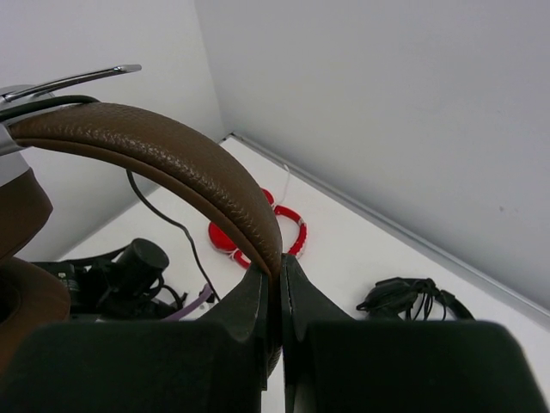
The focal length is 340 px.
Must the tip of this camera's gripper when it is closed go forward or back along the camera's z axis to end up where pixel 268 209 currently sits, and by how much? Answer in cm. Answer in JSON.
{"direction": "back", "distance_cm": 2.9}

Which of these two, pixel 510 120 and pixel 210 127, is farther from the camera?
pixel 210 127

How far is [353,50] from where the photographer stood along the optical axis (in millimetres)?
584

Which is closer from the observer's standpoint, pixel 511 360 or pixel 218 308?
pixel 511 360

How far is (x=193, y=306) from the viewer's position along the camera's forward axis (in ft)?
1.447

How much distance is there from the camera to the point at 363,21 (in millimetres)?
538

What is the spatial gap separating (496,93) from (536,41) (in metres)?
0.076

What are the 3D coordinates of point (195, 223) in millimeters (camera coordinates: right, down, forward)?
(-195, 28, 772)

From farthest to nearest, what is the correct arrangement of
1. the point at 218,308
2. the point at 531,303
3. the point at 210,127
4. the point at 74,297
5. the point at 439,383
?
the point at 210,127 → the point at 531,303 → the point at 74,297 → the point at 218,308 → the point at 439,383

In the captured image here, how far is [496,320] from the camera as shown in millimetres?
594

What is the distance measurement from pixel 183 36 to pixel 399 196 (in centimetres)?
64.5

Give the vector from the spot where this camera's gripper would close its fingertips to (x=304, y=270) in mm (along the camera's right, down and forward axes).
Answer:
(50, 99, 533)

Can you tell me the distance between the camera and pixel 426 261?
2.213 ft

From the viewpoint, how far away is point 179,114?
0.935 meters

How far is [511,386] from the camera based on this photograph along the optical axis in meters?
0.030

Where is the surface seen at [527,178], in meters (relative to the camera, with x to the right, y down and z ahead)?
(0.376, -0.049, 0.511)

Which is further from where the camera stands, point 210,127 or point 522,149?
point 210,127

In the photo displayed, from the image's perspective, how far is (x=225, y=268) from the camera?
2.284 feet

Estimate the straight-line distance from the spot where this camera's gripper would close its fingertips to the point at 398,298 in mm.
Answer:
471

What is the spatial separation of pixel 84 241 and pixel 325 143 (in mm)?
591

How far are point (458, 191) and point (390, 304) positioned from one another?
24.3cm

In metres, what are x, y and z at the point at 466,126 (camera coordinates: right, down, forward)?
(0.291, -0.133, 0.527)

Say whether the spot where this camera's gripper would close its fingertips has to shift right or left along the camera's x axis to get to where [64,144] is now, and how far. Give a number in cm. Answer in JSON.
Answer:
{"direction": "left", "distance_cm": 5.8}

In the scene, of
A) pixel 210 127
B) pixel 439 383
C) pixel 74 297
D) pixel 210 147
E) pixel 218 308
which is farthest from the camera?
pixel 210 127

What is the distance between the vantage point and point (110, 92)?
0.767 metres

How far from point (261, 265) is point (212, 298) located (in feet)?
1.217

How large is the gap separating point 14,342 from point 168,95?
0.837 m
